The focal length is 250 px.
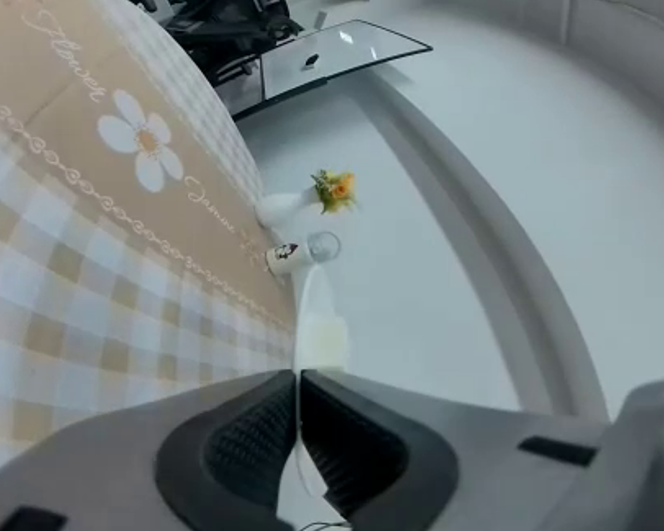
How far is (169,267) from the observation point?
300 mm

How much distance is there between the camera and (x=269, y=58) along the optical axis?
145.5 centimetres

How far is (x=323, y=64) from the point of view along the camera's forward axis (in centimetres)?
109.3

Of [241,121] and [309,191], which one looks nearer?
[309,191]

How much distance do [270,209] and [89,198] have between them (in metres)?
0.53

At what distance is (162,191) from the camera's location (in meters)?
0.32

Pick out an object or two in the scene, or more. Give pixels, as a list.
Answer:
- plate [316, 309]

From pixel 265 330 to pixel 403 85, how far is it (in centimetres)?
133.5

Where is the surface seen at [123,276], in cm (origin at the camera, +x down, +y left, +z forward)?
(1.7, 23.1, 21.8)

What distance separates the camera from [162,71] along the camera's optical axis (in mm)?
357

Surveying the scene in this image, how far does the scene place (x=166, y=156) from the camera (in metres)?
0.34

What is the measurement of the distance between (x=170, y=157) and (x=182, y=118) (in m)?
0.14

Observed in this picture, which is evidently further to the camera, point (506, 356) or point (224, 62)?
point (224, 62)

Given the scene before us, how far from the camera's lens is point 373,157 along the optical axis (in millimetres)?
1108

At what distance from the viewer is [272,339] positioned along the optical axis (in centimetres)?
57.4

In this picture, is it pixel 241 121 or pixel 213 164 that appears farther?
pixel 241 121

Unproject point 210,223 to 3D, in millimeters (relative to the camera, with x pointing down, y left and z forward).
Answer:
(-82, 237, 440)

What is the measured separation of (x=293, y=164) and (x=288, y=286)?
73.2 cm
